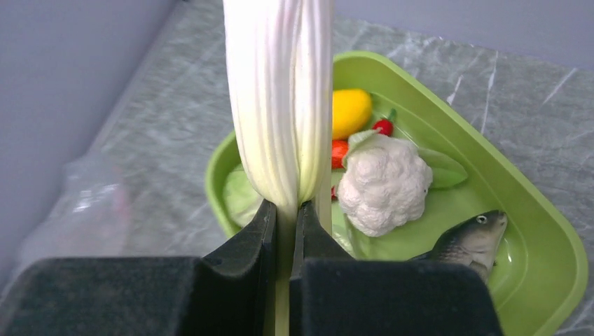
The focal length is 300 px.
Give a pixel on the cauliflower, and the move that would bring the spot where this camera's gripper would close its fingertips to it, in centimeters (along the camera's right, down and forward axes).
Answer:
(384, 183), offset (8.8, -0.2, 15.4)

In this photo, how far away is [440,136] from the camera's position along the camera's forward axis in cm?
35.8

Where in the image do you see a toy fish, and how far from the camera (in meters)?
(470, 241), 0.320 meters

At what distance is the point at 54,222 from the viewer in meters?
0.52

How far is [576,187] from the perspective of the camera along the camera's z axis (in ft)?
1.14

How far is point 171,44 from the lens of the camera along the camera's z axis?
56.4 centimetres

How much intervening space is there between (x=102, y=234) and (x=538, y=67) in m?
0.68

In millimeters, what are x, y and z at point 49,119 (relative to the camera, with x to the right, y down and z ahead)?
(-421, -79, 500)

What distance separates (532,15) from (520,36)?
0.03 meters

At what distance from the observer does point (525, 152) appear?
0.37 meters

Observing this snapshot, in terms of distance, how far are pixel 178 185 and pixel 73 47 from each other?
0.949 feet

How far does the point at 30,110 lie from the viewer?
1.547 feet

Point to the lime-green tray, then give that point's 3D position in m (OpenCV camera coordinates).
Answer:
(533,211), at (0.228, 0.044, 0.297)

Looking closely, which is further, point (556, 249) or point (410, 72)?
point (410, 72)

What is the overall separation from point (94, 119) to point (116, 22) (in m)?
0.18

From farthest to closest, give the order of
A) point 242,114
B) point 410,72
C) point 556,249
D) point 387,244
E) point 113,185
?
1. point 113,185
2. point 410,72
3. point 387,244
4. point 556,249
5. point 242,114

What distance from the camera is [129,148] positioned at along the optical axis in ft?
1.70

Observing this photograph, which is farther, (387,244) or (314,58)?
(387,244)

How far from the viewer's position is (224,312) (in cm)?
4.4

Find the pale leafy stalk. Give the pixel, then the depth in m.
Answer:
(280, 105), 0.120 m

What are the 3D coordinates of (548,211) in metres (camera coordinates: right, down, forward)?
(0.229, 0.041, 0.280)
